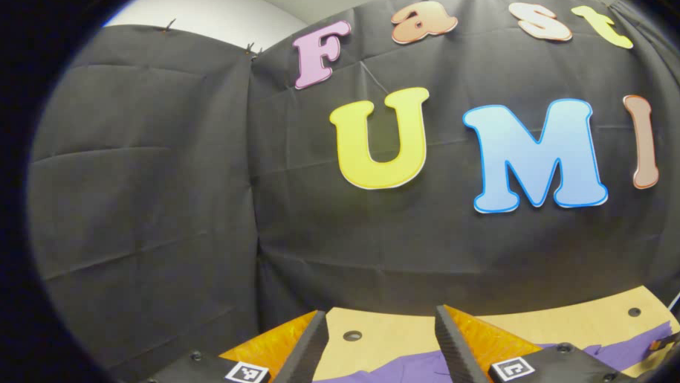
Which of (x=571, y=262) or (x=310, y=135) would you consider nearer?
(x=571, y=262)

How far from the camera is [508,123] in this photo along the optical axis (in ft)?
1.72

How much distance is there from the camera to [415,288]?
686 mm

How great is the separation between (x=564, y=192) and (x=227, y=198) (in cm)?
130.8

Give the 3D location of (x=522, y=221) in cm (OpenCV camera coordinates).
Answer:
(49.0, 8.7, 49.9)

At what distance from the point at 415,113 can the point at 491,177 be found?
344 mm

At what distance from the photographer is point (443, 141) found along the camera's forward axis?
25.98 inches

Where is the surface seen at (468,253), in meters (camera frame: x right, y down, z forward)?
(0.369, 0.203, 0.594)

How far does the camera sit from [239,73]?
4.059 ft

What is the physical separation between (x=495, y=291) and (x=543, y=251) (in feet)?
0.66

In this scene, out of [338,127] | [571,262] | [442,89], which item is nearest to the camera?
[571,262]

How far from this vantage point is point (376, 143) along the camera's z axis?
2.640 ft

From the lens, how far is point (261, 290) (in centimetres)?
107.9

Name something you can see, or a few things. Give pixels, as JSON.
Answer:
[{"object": "table", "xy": [594, 321]}]

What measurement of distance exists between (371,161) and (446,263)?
458mm

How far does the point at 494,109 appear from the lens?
55.0 cm

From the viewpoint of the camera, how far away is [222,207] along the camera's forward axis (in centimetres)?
103.3

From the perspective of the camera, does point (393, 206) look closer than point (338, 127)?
Yes
